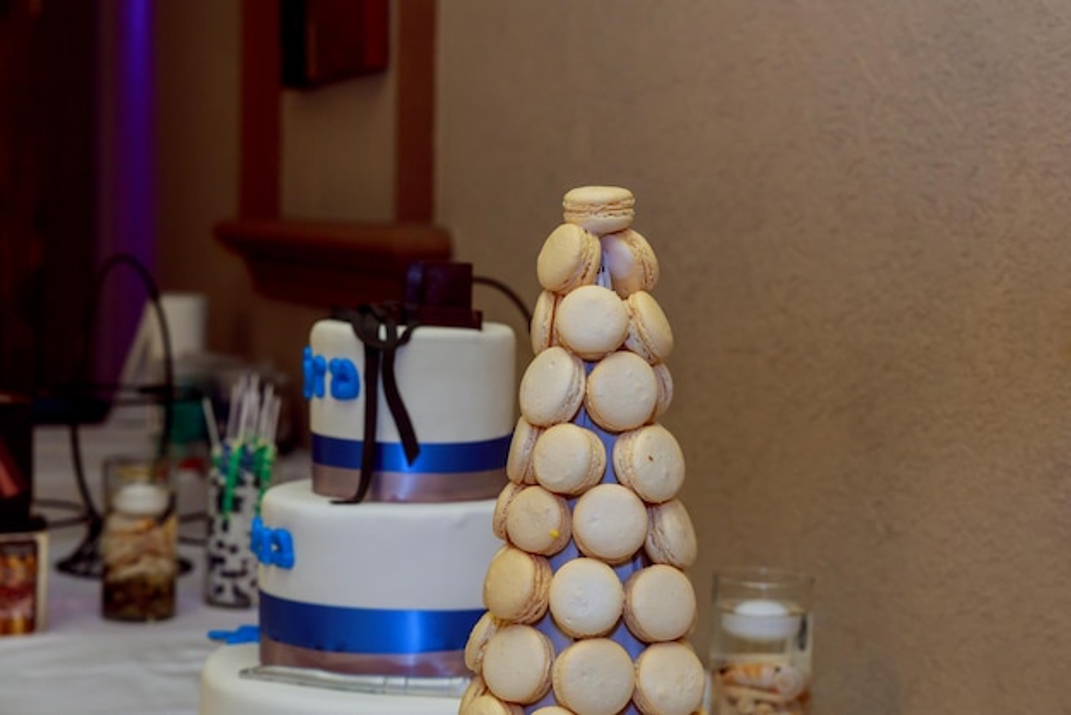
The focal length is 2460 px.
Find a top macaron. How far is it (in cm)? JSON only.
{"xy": [599, 209], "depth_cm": 148.2}
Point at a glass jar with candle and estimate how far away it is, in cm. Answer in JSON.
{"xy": [139, 539], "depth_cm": 214.8}
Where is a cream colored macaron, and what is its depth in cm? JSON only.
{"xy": [609, 524], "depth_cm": 144.3}
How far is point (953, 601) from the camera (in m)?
1.677
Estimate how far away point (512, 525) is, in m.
1.459
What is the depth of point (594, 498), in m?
1.446
